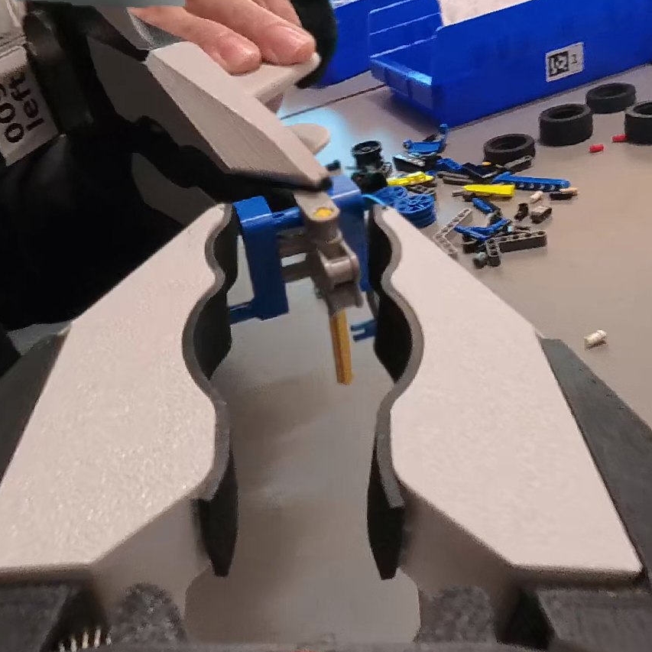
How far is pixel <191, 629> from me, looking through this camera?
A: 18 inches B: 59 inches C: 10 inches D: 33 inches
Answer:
C
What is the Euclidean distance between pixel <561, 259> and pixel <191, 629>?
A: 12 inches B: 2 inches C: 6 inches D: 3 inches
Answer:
A
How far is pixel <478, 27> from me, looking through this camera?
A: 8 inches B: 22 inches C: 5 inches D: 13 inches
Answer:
B
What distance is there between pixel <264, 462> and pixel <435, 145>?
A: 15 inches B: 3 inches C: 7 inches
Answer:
A
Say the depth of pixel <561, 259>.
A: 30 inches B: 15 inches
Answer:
B
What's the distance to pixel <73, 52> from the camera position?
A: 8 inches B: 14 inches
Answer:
A
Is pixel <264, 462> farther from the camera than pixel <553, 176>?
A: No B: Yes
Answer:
A
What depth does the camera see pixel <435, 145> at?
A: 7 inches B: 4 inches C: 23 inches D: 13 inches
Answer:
C
